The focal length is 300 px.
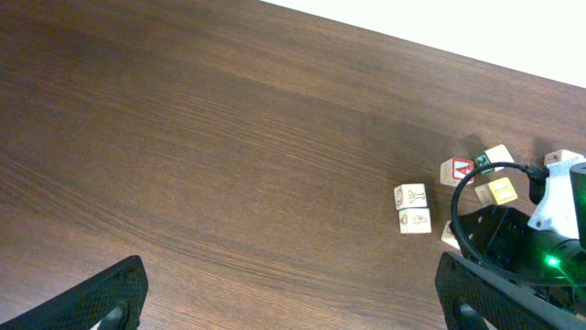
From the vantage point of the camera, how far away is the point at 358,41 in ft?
1.580

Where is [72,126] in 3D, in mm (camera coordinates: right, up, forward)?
(-319, 57, 425)

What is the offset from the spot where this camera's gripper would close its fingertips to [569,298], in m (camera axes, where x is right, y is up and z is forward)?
(0.216, -0.070, 0.135)

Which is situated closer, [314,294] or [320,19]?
[314,294]

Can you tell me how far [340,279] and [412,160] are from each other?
0.196 meters

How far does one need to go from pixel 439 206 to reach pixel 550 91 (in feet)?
0.915

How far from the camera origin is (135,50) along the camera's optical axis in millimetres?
462

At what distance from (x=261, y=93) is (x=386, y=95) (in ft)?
0.631

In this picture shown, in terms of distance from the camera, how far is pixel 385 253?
39.3 centimetres

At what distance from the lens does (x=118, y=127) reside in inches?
16.81

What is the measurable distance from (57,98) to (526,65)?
28.44 inches

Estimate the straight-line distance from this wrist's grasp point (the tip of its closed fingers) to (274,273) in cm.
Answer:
30.6

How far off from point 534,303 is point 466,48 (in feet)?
1.673

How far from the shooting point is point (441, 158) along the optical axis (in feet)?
1.418

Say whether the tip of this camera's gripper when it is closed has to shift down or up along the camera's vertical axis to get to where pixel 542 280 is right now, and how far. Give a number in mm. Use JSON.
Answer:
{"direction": "down", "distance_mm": 63}

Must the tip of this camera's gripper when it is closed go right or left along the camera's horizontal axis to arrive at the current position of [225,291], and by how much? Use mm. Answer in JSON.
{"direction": "left", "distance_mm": 85}

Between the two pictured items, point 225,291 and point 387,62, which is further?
point 387,62

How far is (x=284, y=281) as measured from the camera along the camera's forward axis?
379 millimetres

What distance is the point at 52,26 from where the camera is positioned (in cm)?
46.9

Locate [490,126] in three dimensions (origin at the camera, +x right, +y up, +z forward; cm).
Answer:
(30.0, 6.0, 45.0)

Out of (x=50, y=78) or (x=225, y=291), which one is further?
(x=50, y=78)

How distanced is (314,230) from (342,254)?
4.8 cm

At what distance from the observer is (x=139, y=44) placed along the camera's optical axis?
466 millimetres

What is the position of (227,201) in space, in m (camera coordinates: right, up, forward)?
(-0.090, -0.048, 0.404)

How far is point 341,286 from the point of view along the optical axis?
1.247ft
